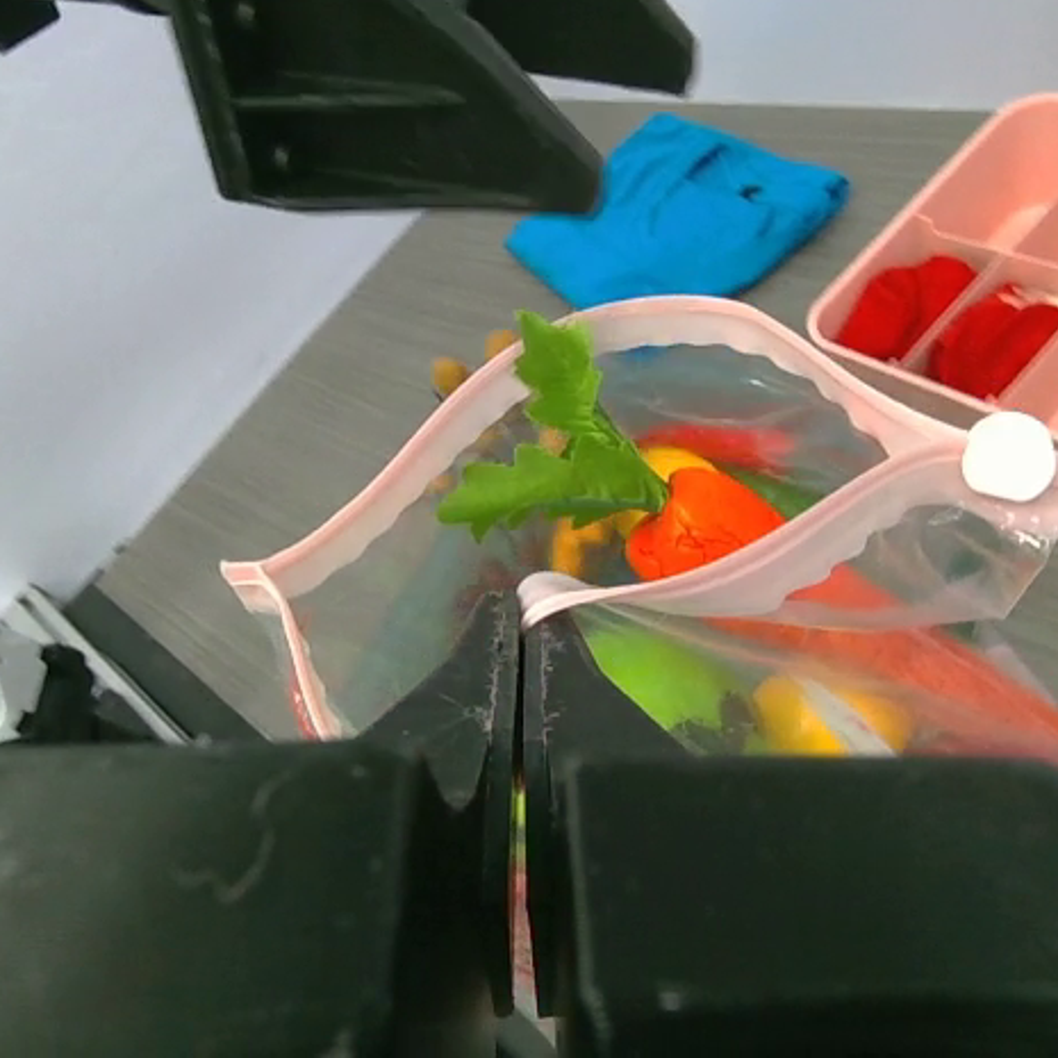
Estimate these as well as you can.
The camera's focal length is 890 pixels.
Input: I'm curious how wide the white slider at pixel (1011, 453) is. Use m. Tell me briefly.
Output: About 0.017 m, judging by the image.
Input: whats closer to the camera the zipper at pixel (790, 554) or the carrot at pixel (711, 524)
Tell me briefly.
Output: Looks like the zipper.
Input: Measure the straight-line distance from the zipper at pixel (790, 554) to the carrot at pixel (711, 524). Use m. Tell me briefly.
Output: roughly 0.061 m
